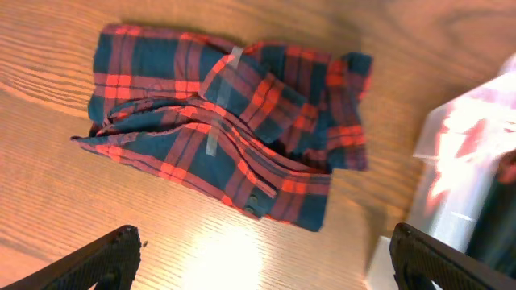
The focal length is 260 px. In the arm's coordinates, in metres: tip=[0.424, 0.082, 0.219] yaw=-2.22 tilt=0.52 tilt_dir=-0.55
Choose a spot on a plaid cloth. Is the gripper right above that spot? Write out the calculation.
Plaid cloth: pixel (287, 125)
Spot straight below the gripper: (268, 189)
Gap right in the image ≈ 0.019 m
Gap up in the image ≈ 0.066 m
Image right, in the arm's axes = (cos(yaw), sin(yaw)) = (cos(-2.22), sin(-2.22)) = (-0.605, -0.797)
Image up, in the arm's axes = (-sin(yaw), cos(yaw)) = (0.797, -0.605)
Move = gap right * image right + gap up * image up = 0.019 * (-0.605, -0.797) + 0.066 * (0.797, -0.605) = (0.041, -0.055) m
Target = tip + move = (0.424, 0.082) + (0.041, -0.055) = (0.465, 0.027) m
Length of the move = sqrt(0.041^2 + (-0.055)^2) = 0.069 m
Lined up (within 0.02 m)? 0.069 >= 0.02, so no
